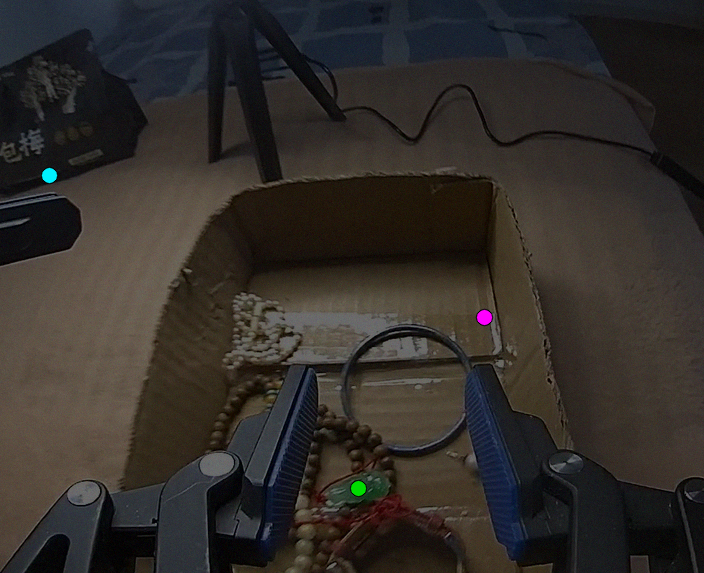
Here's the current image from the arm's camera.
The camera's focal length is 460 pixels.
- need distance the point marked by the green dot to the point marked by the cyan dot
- 49.3 cm
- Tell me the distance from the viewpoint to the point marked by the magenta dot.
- 25.2 cm
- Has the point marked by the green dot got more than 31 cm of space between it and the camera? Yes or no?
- No
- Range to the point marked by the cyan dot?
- 45.0 cm
